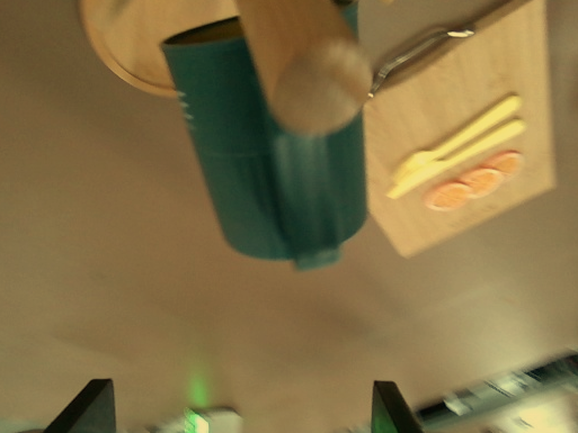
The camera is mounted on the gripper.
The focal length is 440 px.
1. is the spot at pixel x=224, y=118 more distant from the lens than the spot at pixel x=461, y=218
no
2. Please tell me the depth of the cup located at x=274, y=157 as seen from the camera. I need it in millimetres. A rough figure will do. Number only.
156
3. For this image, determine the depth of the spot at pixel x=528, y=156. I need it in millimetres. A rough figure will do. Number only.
591
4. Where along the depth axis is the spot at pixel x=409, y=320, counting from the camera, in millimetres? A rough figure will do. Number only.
949
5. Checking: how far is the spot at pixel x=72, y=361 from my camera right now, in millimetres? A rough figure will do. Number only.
749
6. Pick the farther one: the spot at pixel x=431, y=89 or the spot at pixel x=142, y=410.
spot at pixel x=142, y=410
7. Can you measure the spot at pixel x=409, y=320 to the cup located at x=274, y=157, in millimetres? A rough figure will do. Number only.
872
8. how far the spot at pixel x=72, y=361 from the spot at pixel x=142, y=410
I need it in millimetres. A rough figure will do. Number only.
319
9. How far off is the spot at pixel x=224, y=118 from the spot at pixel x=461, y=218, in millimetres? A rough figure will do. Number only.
585
